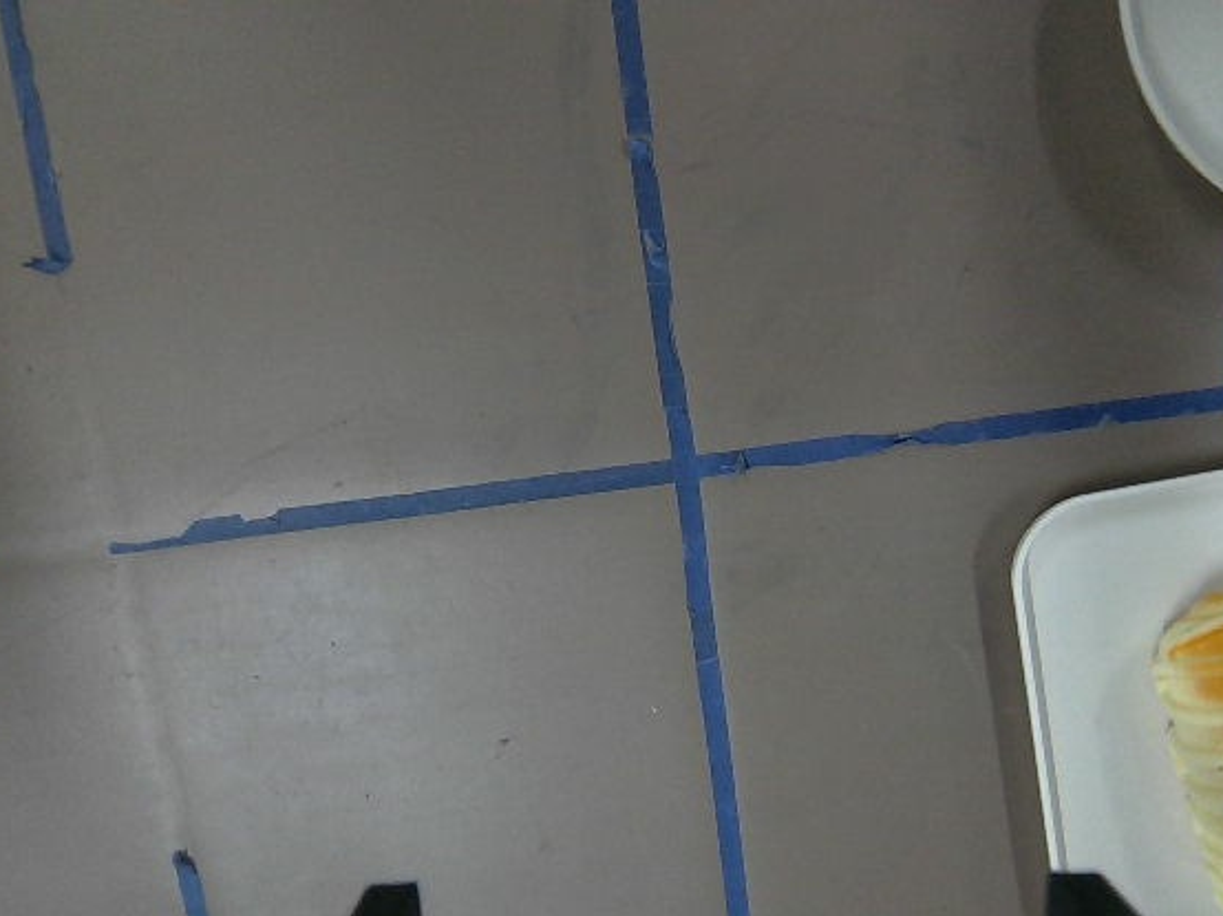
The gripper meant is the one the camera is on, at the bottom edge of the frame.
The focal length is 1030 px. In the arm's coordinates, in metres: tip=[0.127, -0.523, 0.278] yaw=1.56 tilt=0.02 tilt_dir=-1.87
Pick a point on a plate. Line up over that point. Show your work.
Plate: pixel (1111, 563)
Spot straight below the gripper: (692, 594)
Error right in the image ≈ 0.178 m
Error up in the image ≈ 0.009 m
Image right, in the arm's axes = (cos(yaw), sin(yaw)) = (cos(1.56), sin(1.56)) = (0.011, 1.000)
Image up, in the arm's axes = (-sin(yaw), cos(yaw)) = (-1.000, 0.011)
Move = error right · image right + error up · image up = 0.178 · (0.011, 1.000) + 0.009 · (-1.000, 0.011) = (-0.007, 0.178) m
New position = tip + move = (0.127, -0.523) + (-0.007, 0.178) = (0.120, -0.345) m
Length of the move = √((-0.007)² + 0.178²) = 0.178 m
Lined up before moving (within 0.02 m)? 0.178 ≥ 0.02, so no
